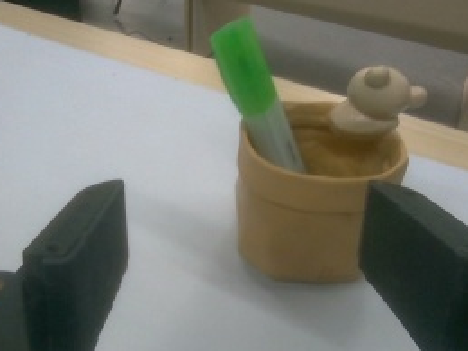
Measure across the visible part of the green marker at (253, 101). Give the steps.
Actual size ≈ 1.9 cm
Edge pixels: (239, 107), (276, 93)
Apparent size = √((276 - 239)² + (107 - 93)²) = 40 px
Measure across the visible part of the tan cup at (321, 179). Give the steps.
Actual size ≈ 9.5 cm
Edge pixels: (316, 282), (326, 102)
Apparent size = √((326 - 316)² + (282 - 102)²) = 180 px
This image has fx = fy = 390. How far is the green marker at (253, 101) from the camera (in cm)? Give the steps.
Depth = focal length × actual size / apparent size = 390 × 1.9 / 40 = 18.5 cm
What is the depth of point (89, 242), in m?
0.074
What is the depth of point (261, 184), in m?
0.174
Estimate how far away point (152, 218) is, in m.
0.247
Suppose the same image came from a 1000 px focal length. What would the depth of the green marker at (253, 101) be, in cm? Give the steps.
Depth = focal length × actual size / apparent size = 1000 × 1.9 / 40 = 47.5 cm
